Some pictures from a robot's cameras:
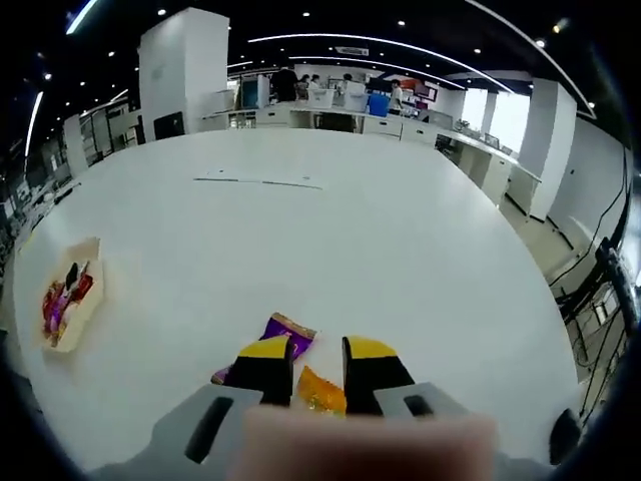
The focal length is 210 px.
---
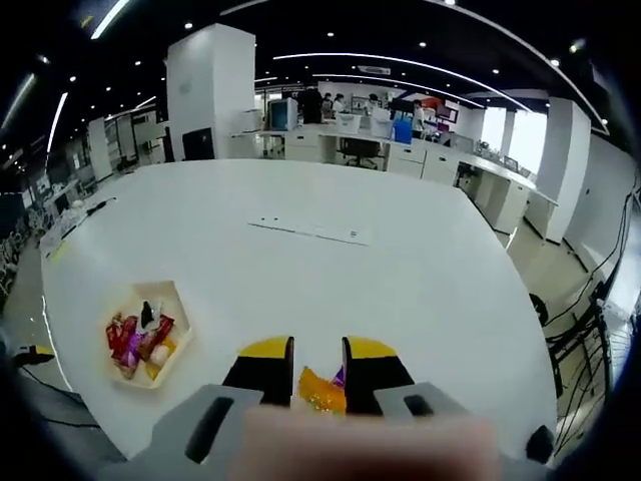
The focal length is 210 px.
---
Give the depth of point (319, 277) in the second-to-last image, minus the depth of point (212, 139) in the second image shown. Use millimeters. -2185 mm
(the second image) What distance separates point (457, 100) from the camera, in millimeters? 4842 mm
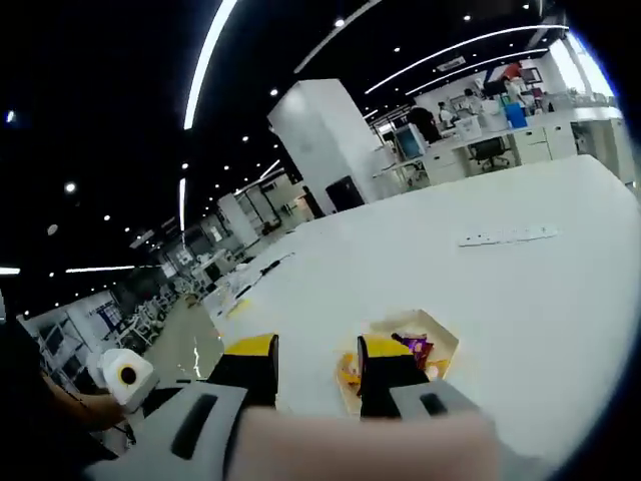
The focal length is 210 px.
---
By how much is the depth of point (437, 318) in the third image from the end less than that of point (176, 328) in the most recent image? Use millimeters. 4096 mm
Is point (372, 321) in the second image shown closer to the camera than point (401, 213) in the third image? Yes
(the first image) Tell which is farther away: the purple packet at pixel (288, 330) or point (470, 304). Point (470, 304)
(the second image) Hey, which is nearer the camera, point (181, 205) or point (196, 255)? Point (196, 255)
